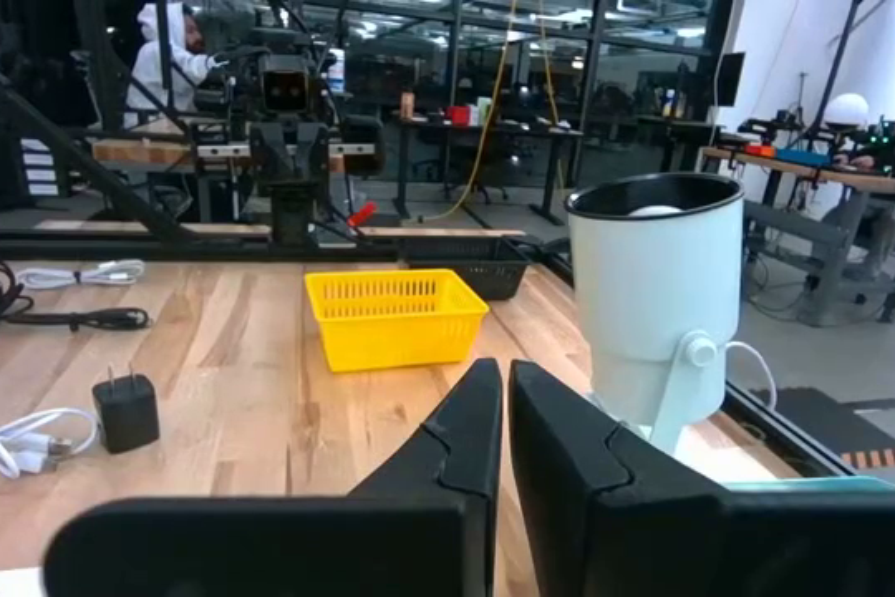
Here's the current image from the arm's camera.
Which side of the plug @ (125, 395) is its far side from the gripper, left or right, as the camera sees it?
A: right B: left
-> B: left
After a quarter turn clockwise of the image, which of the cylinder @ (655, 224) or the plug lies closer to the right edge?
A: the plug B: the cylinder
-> B: the cylinder
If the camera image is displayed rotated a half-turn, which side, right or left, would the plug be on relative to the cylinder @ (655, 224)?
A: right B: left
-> A: right
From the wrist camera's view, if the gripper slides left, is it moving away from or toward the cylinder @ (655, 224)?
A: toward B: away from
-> B: away from
